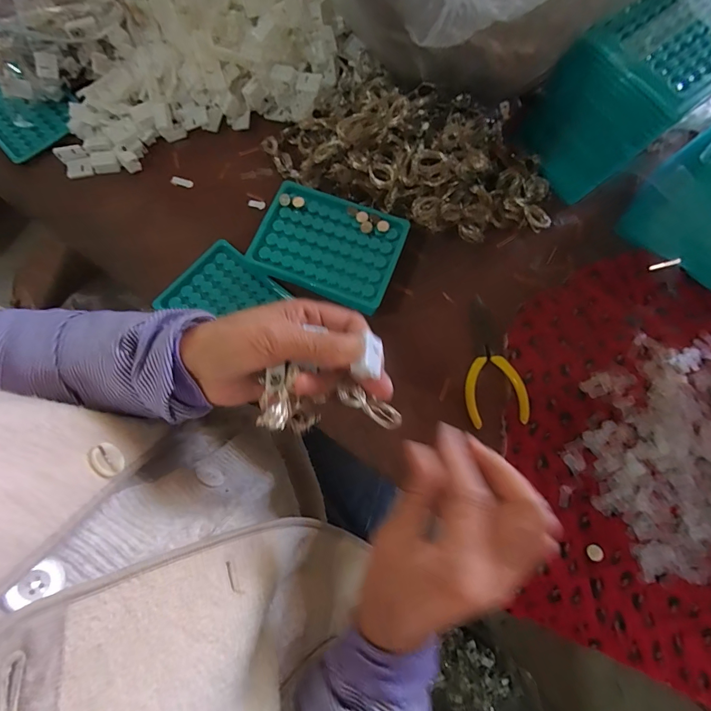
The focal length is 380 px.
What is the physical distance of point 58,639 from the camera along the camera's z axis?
0.17 meters

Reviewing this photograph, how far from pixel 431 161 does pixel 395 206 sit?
0.05m

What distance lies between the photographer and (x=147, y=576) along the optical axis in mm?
206

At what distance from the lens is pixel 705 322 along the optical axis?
14.43 inches

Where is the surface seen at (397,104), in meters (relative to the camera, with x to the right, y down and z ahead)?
(0.037, -0.226, 0.340)

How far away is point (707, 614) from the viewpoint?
0.31 metres

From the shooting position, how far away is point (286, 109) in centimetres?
41.5

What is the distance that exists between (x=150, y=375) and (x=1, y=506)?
0.10 metres

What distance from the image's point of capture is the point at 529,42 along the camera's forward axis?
0.29 m

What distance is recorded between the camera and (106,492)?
0.752ft

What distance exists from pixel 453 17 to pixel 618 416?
1.082 ft

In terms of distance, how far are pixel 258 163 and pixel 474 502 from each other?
15.26 inches

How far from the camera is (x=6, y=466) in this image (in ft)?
0.63

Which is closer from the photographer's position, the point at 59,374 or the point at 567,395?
the point at 59,374

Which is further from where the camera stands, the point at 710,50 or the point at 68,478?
the point at 710,50

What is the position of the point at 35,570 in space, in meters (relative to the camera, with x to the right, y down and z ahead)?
(-0.157, 0.105, 0.183)

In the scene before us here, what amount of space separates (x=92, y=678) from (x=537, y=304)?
39.6cm

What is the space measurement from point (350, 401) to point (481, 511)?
11.4 centimetres

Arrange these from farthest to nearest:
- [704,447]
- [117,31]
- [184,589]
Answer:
[117,31], [704,447], [184,589]

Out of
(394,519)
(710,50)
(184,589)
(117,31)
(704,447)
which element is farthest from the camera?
(117,31)

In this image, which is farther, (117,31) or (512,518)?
(117,31)

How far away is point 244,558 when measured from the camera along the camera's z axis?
247 mm

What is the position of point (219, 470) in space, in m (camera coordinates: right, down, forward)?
(-0.117, 0.099, 0.326)
